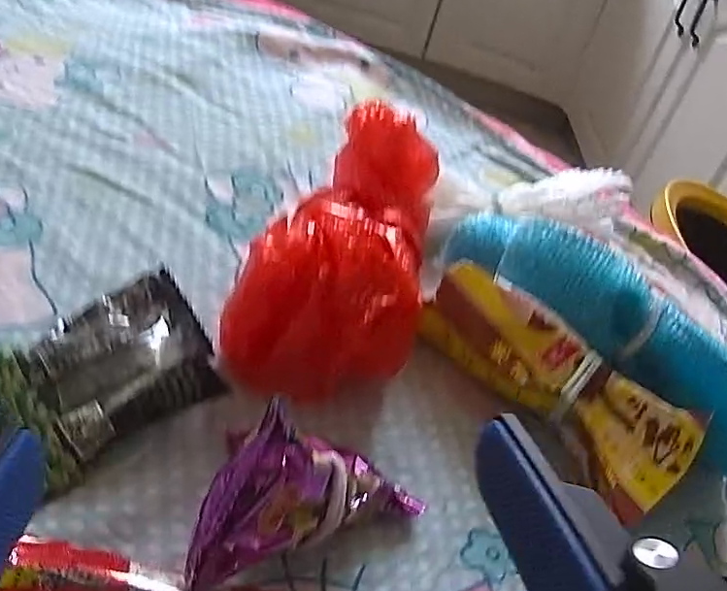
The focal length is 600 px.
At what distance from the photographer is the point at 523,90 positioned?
1.558 m

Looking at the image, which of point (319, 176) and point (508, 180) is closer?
point (319, 176)

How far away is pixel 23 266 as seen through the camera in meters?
0.201

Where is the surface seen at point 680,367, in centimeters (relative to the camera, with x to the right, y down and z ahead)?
(12.5, 2.8, 20.9)

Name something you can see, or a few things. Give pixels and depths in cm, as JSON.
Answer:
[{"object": "purple wrapper", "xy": [281, 502], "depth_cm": 13.9}, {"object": "black-green wrapper", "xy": [107, 367], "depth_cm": 16.4}]

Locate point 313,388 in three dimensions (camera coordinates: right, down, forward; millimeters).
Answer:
(-16, 30, 193)

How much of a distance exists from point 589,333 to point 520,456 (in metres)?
0.127

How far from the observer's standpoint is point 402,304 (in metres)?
0.191

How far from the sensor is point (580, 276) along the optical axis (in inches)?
8.63

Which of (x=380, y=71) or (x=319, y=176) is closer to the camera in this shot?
(x=319, y=176)

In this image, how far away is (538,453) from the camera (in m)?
0.104

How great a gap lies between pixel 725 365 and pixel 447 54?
1.474 meters

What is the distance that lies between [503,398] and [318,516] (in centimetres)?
10.6

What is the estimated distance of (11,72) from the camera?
0.915ft

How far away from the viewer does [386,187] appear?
224 millimetres

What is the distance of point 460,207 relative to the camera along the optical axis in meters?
0.272

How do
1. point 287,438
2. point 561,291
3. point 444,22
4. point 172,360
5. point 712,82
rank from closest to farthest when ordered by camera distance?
point 287,438 < point 172,360 < point 561,291 < point 712,82 < point 444,22

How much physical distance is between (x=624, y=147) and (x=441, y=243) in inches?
43.98
